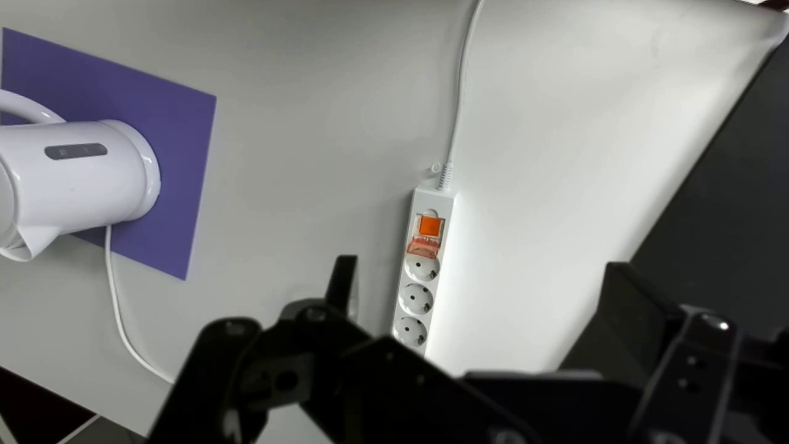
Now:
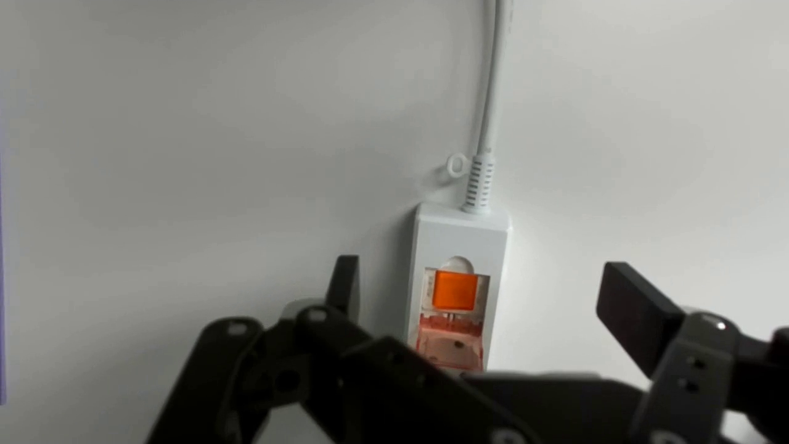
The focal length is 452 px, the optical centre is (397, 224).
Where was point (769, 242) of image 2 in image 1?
[586, 215]
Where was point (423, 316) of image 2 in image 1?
[414, 237]
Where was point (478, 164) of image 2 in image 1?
[445, 167]
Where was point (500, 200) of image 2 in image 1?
[457, 185]
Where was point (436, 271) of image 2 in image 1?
[421, 216]
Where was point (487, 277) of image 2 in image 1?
[444, 219]
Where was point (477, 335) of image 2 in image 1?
[438, 248]
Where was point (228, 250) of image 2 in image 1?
[320, 202]
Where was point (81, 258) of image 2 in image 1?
[243, 202]
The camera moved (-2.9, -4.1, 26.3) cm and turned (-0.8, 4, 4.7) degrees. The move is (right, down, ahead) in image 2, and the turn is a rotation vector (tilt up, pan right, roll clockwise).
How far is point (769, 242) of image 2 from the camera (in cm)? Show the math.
Same point in image 1: (586, 215)
Lens distortion: small
With the camera's turn undone = (586, 215) rotated by (0.8, -4, -4.7) degrees = (548, 195)
Shift in x = 548 - 769 = -221 px
Pixels from centre = 548 - 397 = 151 px
Depth = (focal length × move right - pixels from centre × move ahead) / shift = (452 × (-2.9) - 151 × 26.3) / (-221) = (-1310.8 - 3971.3) / (-221) = -5282.1 / (-221) = 23.9 cm
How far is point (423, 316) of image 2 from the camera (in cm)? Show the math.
Same point in image 1: (414, 237)
Lens distortion: small
With the camera's turn undone = (414, 237) rotated by (0.8, -4, -4.7) degrees = (383, 231)
Shift in y = 231 - 316 = -85 px
Pixels from centre = 231 - 224 = 7 px
Depth = (focal length × move down - pixels from centre × move ahead) / shift = (452 × (-4.1) - 7 × 26.3) / (-85) = (-1853.2 - 184.1) / (-85) = -2037.3 / (-85) = 24.0 cm
